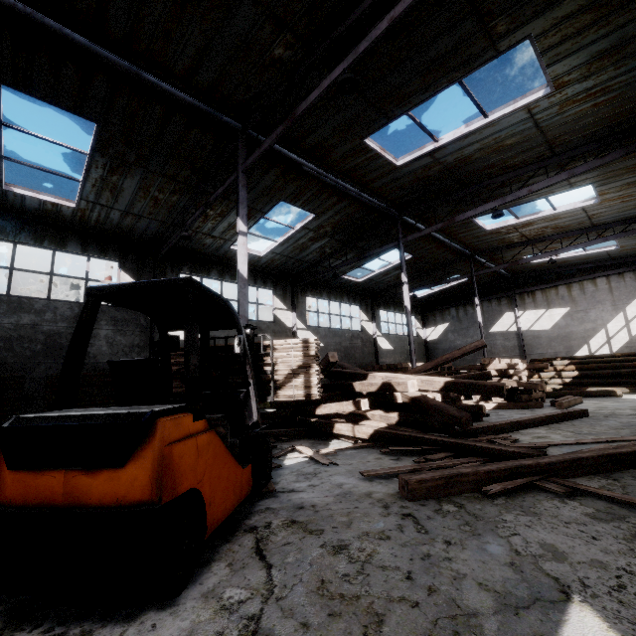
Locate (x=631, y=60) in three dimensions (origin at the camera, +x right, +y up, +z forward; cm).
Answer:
(689, 566, 698)

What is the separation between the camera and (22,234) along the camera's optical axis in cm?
1171

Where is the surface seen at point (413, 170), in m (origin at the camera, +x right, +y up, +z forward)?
(3.40, 5.23, 11.27)

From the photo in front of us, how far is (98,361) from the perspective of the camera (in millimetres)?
12609

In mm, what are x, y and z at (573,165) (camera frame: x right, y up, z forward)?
(8688, 5179, 10797)

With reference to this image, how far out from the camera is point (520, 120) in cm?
882

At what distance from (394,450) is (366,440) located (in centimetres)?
168

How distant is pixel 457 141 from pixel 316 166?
14.9 feet

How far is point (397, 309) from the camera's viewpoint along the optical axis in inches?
1102

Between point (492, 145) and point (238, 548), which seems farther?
point (492, 145)

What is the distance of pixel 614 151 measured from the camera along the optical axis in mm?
9203

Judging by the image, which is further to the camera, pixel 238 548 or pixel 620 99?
pixel 620 99

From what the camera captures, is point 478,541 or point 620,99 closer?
point 478,541

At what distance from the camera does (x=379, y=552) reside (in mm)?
2572

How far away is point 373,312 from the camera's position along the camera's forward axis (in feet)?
82.5

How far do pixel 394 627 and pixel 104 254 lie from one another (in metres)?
15.6

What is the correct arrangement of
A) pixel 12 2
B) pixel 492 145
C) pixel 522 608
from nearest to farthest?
pixel 522 608 < pixel 12 2 < pixel 492 145

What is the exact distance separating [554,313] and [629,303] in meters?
3.95

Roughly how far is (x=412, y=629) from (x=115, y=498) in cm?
192

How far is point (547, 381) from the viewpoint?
742 inches

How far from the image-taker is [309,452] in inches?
231

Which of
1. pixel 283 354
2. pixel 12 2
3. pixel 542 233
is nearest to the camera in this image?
pixel 283 354

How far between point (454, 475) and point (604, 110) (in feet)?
34.7
